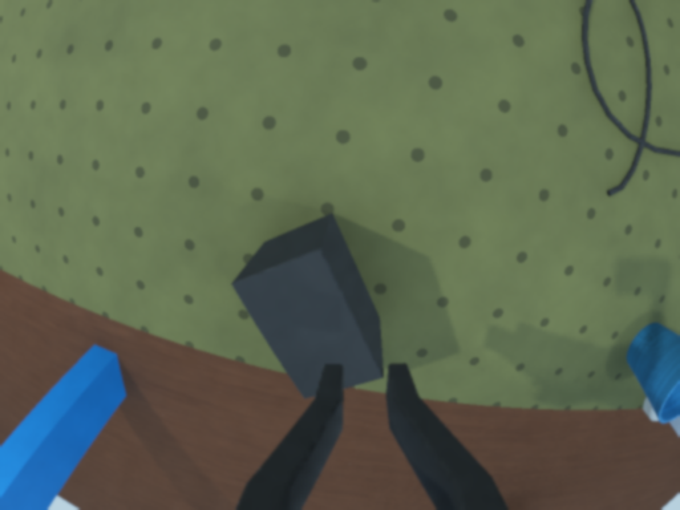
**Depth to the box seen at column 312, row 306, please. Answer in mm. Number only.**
170

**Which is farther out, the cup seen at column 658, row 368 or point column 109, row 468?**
point column 109, row 468

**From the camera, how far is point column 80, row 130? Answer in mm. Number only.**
206

